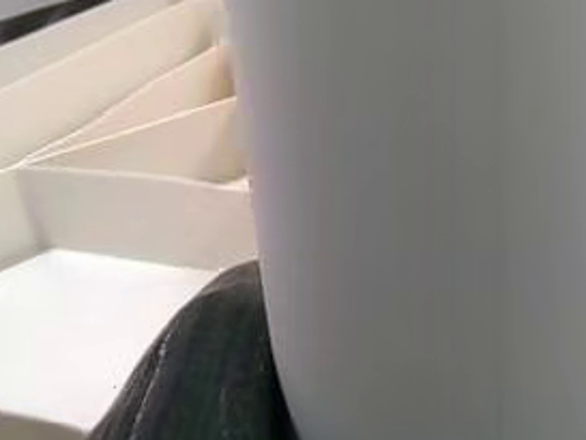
**Give me the direct distance from the spot at pixel 441,164 to the spot at pixel 365,398.
A: 0.8 cm B: 1.8 cm**
B

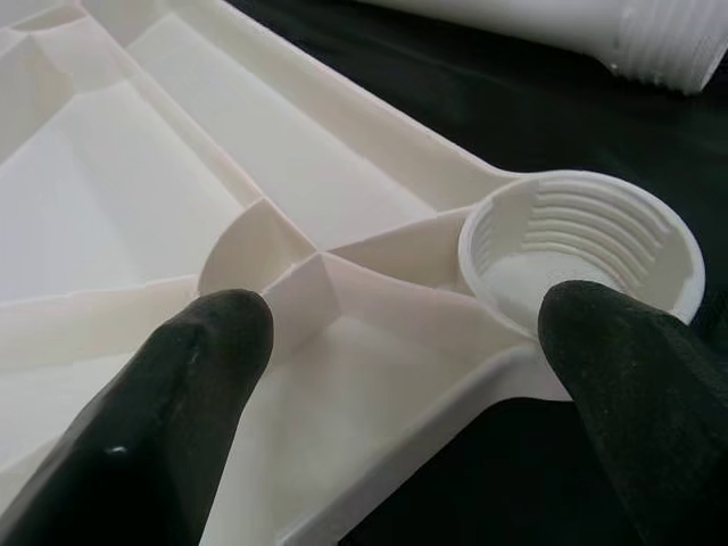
**Give me the direct distance from the spot at pixel 228,410 to the spot at pixel 356,199.
A: 7.1 cm B: 30.9 cm C: 18.9 cm D: 11.6 cm**
D

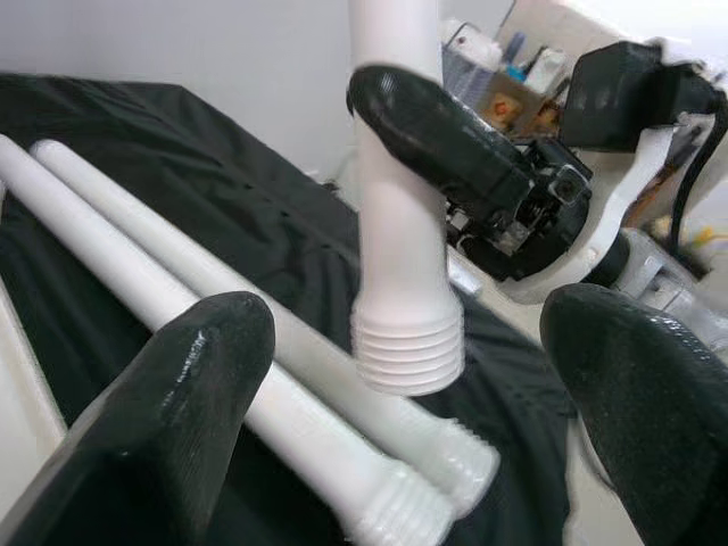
**Give me the direct distance from the spot at pixel 336,476 to the spot at pixel 52,188.
A: 28.8 cm B: 58.6 cm**
A

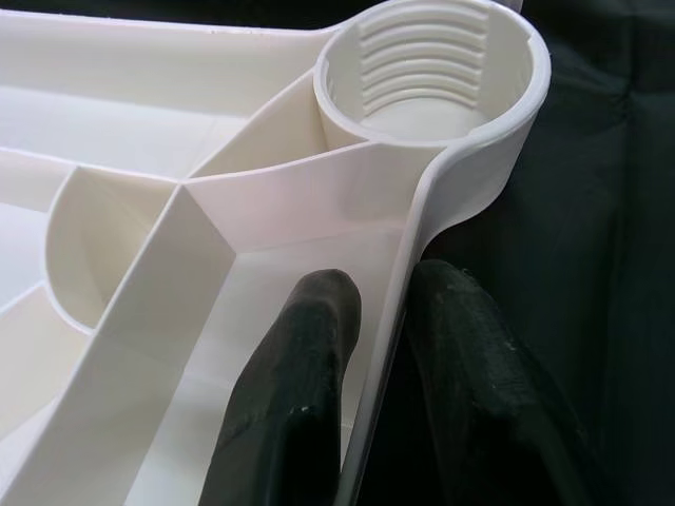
**Give me the direct distance from the spot at pixel 192,245 to the spot at pixel 190,233.**
0.4 cm

